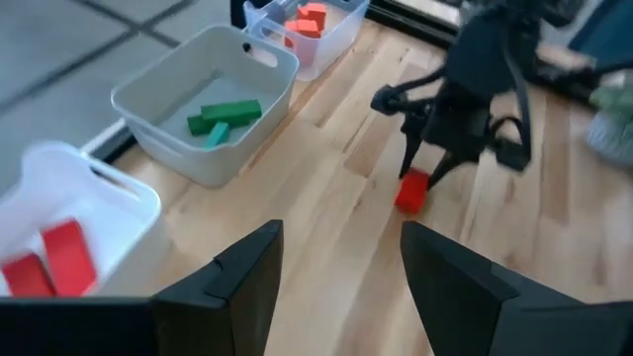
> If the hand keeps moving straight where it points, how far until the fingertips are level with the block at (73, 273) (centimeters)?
14.8 centimeters.
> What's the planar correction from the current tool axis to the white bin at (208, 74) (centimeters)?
Left by 17.3 centimeters, up by 4.2 centimeters.
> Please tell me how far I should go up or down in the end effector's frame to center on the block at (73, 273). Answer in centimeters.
Down by 12.4 centimeters.
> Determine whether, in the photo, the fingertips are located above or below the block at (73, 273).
Above.
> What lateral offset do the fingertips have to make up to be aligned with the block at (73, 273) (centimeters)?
Left by 23.6 centimeters.
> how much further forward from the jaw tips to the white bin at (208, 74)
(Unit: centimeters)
39.4 centimeters.
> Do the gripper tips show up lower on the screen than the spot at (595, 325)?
No.
